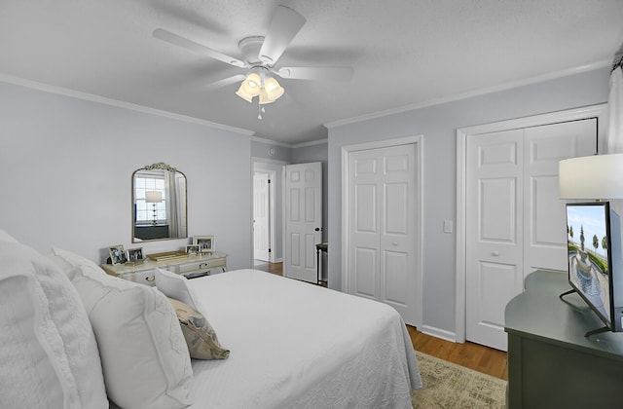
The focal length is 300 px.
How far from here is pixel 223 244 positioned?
4.03 meters

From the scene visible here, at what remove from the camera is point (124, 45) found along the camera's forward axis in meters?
1.97

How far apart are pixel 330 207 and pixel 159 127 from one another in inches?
90.0

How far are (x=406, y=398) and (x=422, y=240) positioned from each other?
171cm

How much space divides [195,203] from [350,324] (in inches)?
109

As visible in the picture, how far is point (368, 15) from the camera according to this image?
1654 mm

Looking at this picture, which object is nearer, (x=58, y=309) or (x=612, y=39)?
(x=58, y=309)

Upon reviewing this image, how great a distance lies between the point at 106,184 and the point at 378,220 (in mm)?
2973

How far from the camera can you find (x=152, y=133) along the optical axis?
3371mm

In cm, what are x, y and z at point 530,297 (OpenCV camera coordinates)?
(111, 47, 151)

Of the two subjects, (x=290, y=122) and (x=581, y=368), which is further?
(x=290, y=122)

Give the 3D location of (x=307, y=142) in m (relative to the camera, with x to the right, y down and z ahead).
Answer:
(-0.08, -1.10, 5.26)

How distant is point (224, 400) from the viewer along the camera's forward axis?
3.43 ft

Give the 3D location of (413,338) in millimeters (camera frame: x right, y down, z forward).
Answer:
(1047, 1377, 3045)

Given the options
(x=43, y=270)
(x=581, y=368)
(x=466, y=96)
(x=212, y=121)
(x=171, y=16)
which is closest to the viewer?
(x=43, y=270)

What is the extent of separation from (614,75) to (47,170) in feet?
15.0

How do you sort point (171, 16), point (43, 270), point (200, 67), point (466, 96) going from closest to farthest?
1. point (43, 270)
2. point (171, 16)
3. point (200, 67)
4. point (466, 96)

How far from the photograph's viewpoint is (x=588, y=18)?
5.57 feet

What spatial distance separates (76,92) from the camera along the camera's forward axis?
2.80 meters

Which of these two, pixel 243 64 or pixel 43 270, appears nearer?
pixel 43 270

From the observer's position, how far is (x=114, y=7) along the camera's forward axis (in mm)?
1596

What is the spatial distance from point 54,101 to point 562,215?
4543mm

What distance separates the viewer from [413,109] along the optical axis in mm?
3189
